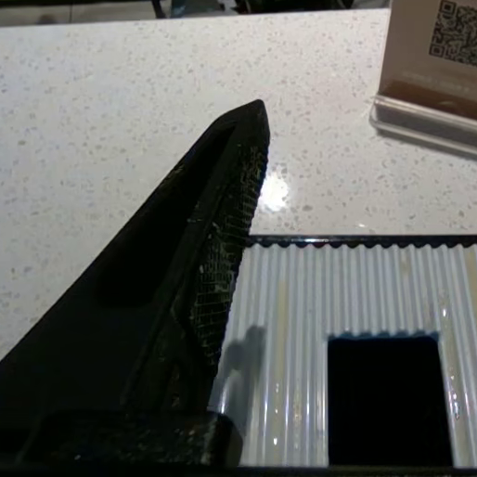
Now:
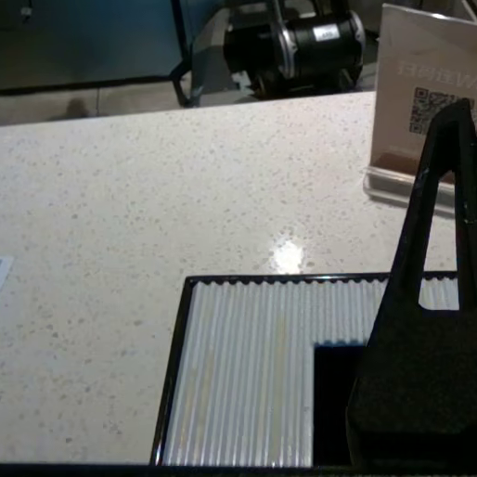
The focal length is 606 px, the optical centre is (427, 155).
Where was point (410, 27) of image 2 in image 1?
out of view
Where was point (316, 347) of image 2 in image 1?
[331, 341]
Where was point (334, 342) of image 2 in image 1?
[356, 334]
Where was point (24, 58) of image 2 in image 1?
out of view
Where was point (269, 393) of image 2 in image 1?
[265, 407]
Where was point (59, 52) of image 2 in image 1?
out of view
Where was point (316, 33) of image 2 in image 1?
out of view
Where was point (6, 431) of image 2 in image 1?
out of view
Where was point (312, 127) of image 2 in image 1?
[309, 47]
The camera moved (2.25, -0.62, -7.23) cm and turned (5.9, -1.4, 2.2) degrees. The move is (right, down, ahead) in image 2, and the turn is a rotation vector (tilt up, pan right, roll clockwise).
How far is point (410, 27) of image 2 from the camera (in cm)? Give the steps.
In image 1: out of view, so can't triangulate
Depth by eye ~ 40.3 cm
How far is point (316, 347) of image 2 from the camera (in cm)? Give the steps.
In image 1: (331, 341)
Lens distortion: small
Without the rotation = (331, 341) rotated by (-5.9, 1.4, -2.2) degrees = (351, 414)
Disparity in y = 414 - 347 = 67 px
Pixels from centre = 414 - 155 = 259 px
Depth = (focal length * move down - pixels from centre * move ahead) / disparity = (606 * (-0.62) - 259 * (-7.23)) / 67 = (-375.72 - (-1872.57)) / 67 = 1496.85 / 67 = 22.3 cm
